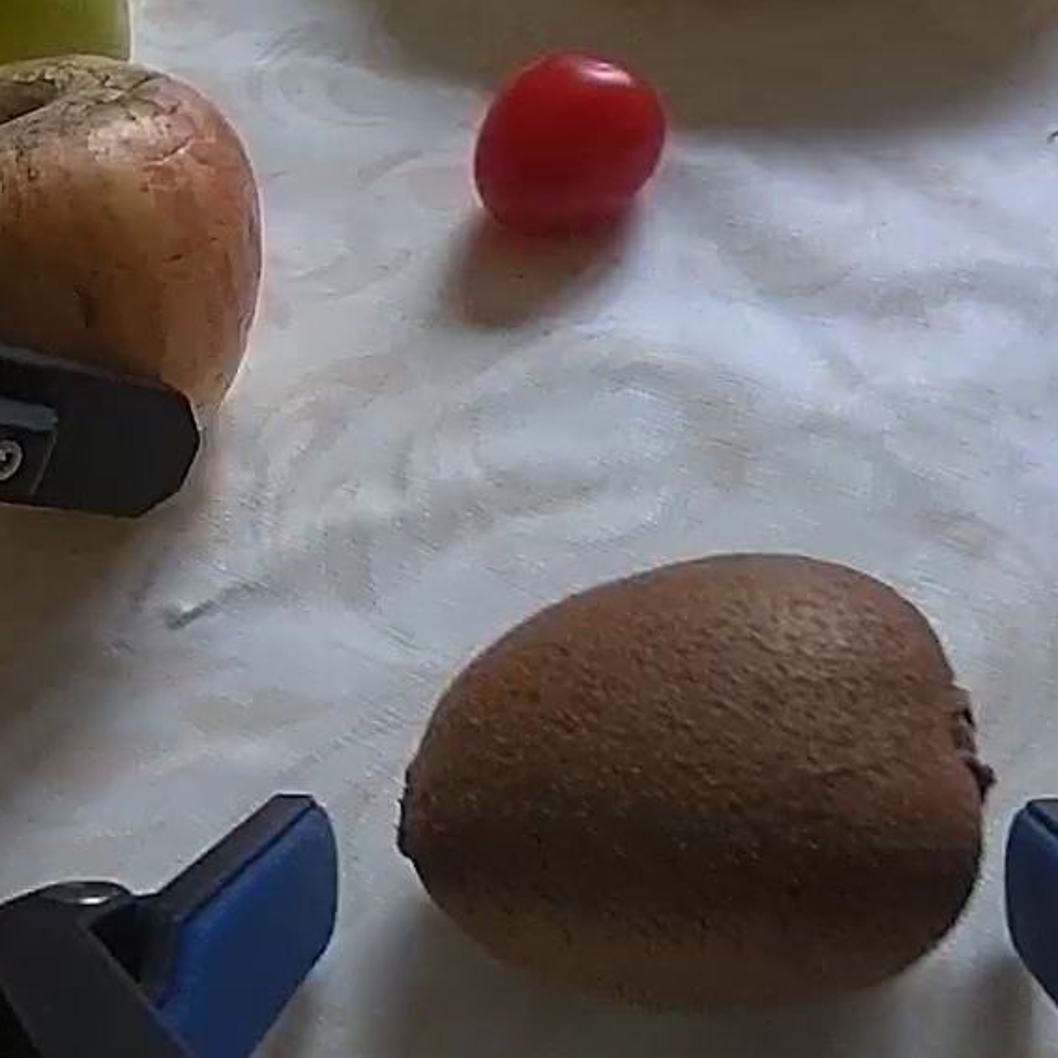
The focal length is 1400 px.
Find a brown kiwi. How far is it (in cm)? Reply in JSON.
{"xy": [710, 789], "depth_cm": 13.0}
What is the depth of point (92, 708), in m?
0.18
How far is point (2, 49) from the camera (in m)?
0.23
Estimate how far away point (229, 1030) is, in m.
0.11
